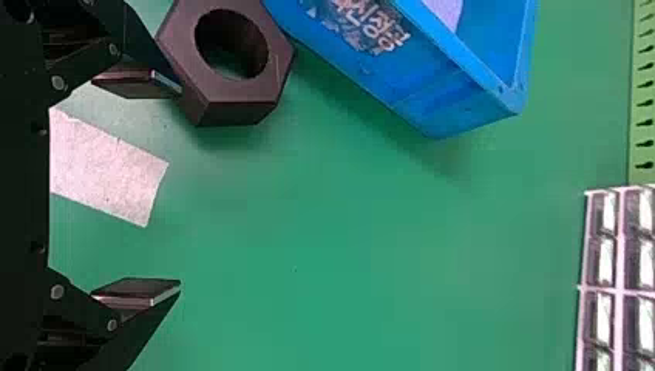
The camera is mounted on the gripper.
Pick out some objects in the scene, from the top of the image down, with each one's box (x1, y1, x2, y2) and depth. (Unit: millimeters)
- blue plastic bin: [264, 0, 536, 138]; 297 mm
- dark brown hexagonal nut: [156, 0, 294, 127]; 215 mm
- white paper sheet: [49, 108, 168, 227]; 219 mm

